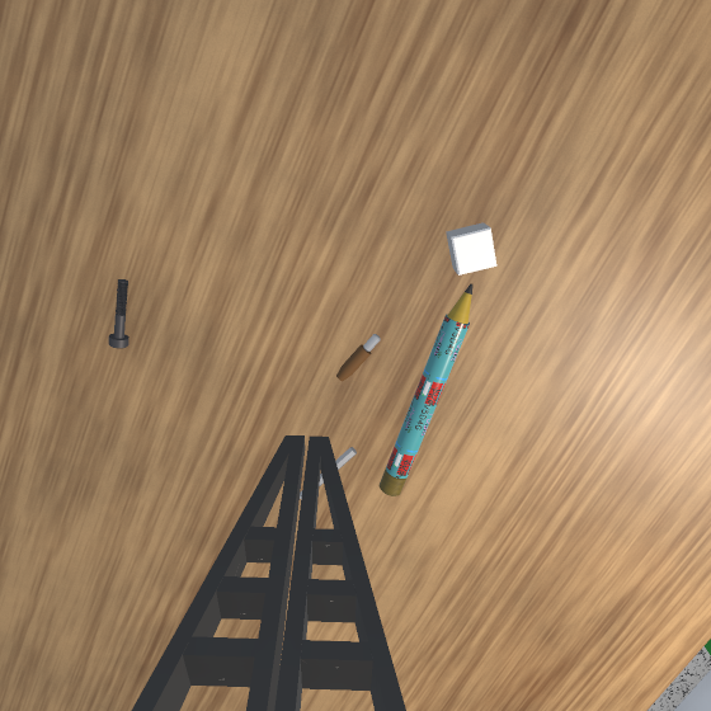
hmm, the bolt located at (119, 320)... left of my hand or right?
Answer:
left
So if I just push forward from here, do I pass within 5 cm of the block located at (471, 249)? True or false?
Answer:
false
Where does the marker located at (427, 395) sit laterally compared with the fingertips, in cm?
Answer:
right 5.1 cm
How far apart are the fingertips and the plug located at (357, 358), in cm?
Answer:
roughly 21.9 cm
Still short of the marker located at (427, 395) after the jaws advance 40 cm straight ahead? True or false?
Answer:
false
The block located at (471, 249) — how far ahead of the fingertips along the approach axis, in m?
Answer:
roughly 0.194 m
